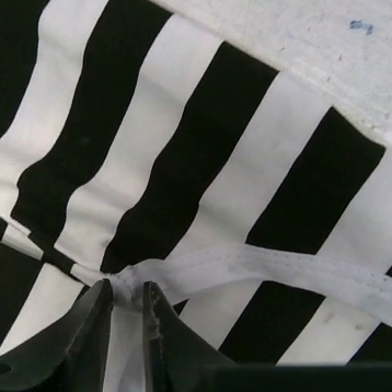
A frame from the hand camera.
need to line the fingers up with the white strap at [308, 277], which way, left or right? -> Right, that's it.
